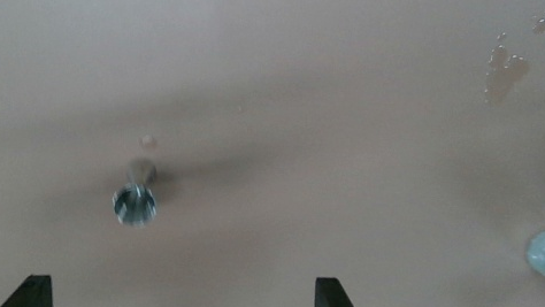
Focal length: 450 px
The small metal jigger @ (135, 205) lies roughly 37 centimetres from the fingertips.
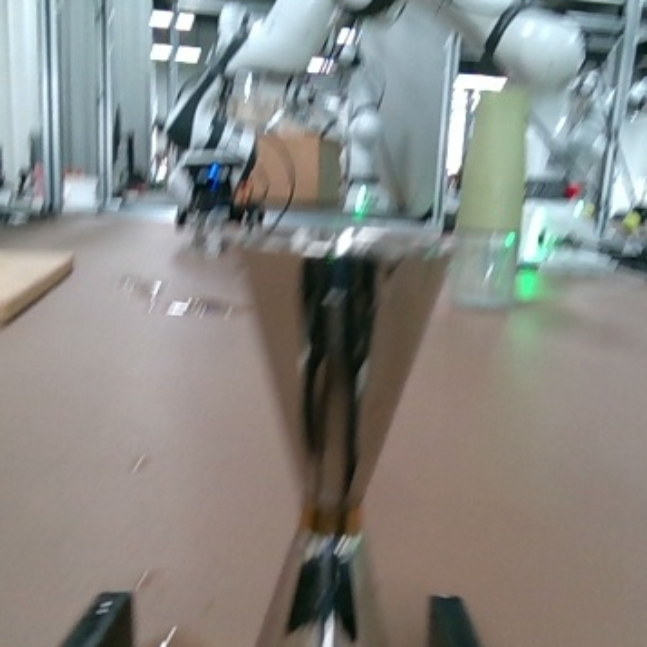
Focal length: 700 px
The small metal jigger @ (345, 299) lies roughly 8 centimetres from the fingertips.
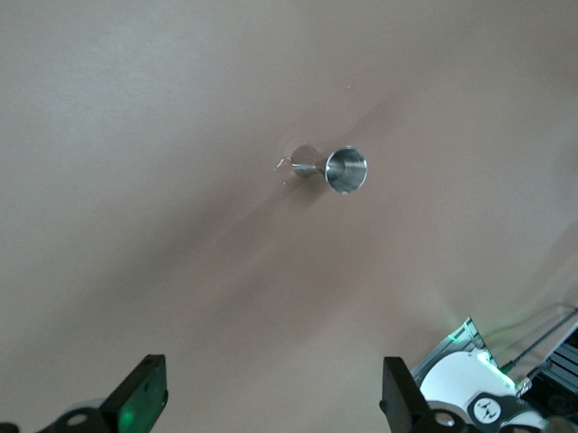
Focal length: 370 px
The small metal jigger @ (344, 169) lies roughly 27 centimetres from the fingertips.
